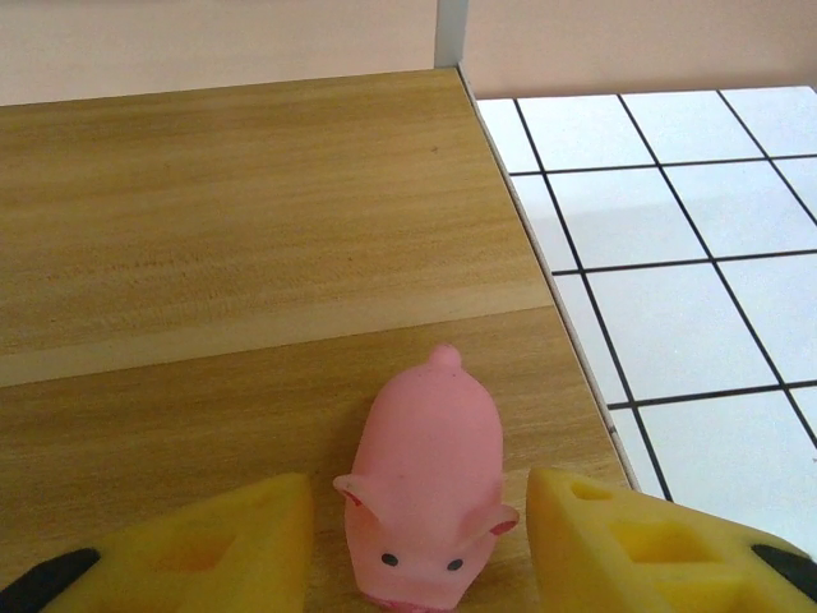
The z-distance from the camera to the pink pig toy seen at (427, 514) is 3.3 in.
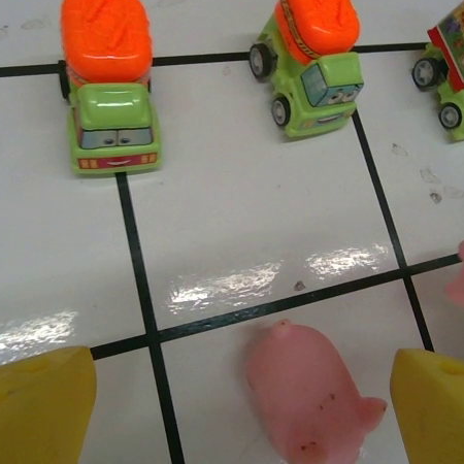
The z-distance from the camera to the pale pink rounded plastic pig seen at (318, 418) is 4.5 in.
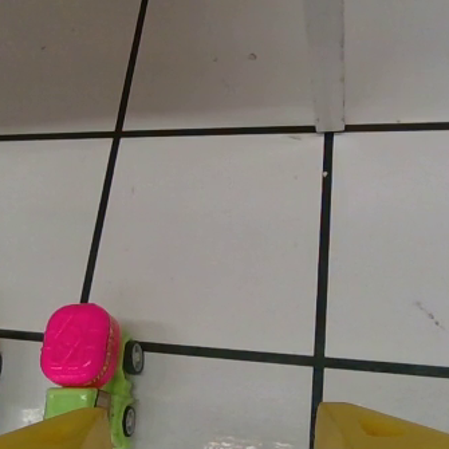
The z-distance from the camera to the magenta-topped green toy truck seen at (90, 359) is 7.2 in.
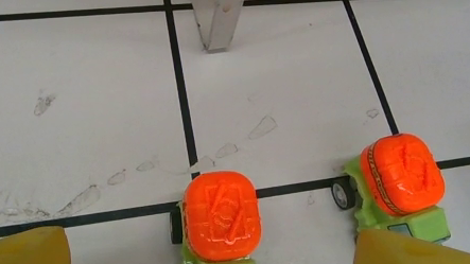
The z-distance from the camera to the orange-topped green toy seen at (215, 220) is 5.5 in.
